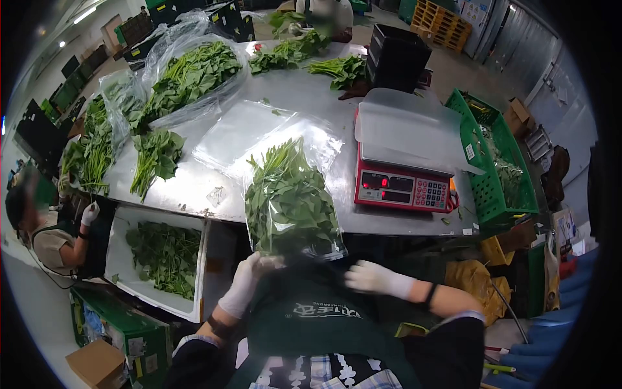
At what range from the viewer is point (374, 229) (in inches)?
19.42

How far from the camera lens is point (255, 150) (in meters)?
0.59

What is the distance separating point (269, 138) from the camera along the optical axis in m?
0.62

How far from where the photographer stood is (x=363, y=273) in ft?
1.39

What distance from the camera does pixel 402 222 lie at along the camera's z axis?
50.4cm

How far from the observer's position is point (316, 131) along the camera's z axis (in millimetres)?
626

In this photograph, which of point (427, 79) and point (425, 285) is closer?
point (425, 285)

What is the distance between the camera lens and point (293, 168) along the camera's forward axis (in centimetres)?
49.9

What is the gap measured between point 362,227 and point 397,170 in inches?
7.07

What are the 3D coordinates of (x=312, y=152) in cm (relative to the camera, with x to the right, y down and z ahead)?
(3.6, -11.9, 59.4)

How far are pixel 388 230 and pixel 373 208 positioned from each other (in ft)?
0.24

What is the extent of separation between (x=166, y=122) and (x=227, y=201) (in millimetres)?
490

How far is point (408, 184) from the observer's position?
484 millimetres

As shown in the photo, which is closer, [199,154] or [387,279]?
[387,279]

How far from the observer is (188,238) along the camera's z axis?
969 millimetres

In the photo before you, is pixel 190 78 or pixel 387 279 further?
pixel 190 78

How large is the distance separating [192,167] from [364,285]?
62.6cm

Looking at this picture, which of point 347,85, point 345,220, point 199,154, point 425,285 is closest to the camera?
point 425,285

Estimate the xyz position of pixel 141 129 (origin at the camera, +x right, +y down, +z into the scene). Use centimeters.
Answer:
(-75.1, -29.6, 68.5)

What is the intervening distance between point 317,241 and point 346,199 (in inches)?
6.16

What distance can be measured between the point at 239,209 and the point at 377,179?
0.38m

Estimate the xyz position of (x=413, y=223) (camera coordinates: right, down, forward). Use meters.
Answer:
(0.324, 0.091, 0.502)

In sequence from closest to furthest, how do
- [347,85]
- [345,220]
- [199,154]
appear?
[345,220] < [199,154] < [347,85]
